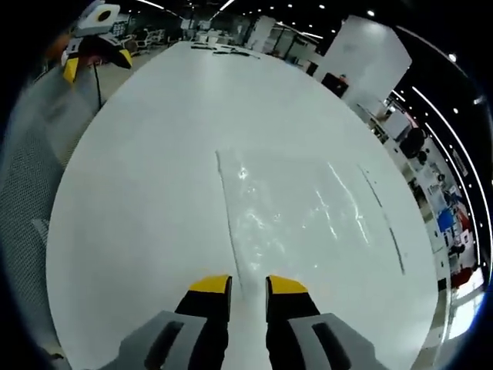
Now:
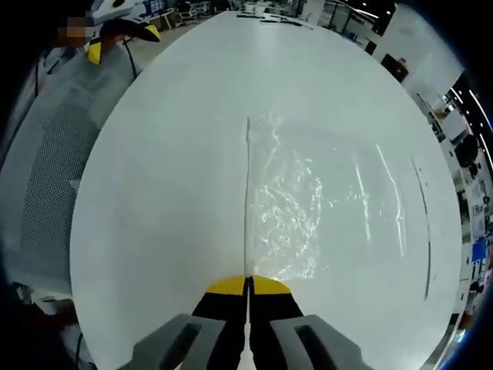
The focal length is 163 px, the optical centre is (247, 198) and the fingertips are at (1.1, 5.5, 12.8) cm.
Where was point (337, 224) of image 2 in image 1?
[306, 232]
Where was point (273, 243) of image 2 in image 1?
[259, 258]
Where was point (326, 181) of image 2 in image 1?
[291, 197]
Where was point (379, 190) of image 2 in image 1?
[335, 197]
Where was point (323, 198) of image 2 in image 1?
[290, 212]
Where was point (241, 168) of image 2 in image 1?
[218, 198]
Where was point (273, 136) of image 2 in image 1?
[241, 167]
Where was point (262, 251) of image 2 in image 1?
[251, 267]
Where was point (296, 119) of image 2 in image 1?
[255, 147]
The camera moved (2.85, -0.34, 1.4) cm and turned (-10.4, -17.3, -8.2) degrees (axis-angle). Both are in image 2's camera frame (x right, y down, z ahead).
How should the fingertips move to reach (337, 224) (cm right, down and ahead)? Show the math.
In image 1: (306, 232)
Lens distortion: too large to triangulate
Depth by eye ≈ 14.5 cm
Right of the camera ≈ 9.0 cm
Down from the camera ≈ 2.6 cm
Offset = (right, down, depth) − fingertips = (9.0, 2.6, 14.5) − (1.1, 5.5, 12.8) = (7.9, -2.9, 1.7) cm
Between the fingers? no
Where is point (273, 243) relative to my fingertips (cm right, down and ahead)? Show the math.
In image 1: (259, 258)
Lens distortion: small
Corrected for the turn = (259, 258) rotated by (10.4, 17.3, 8.2) degrees = (302, 233)
Shift in x = 302 − 273 = 29 px
Pixels from centre = 302 − 247 = 55 px
Depth = (focal length × move right − pixels from centre × move ahead) ÷ shift = (163 × 2.85 − 55 × 1.4) ÷ 29 = (464.55 − 77) ÷ 29 = 387.55 ÷ 29 = 13.4 cm
Right of the camera ≈ 2.3 cm
Down from the camera ≈ 3.9 cm
Offset = (right, down, depth) − fingertips = (2.3, 3.9, 13.4) − (1.1, 5.5, 12.8) = (1.2, -1.6, 0.6) cm
Between the fingers? maybe
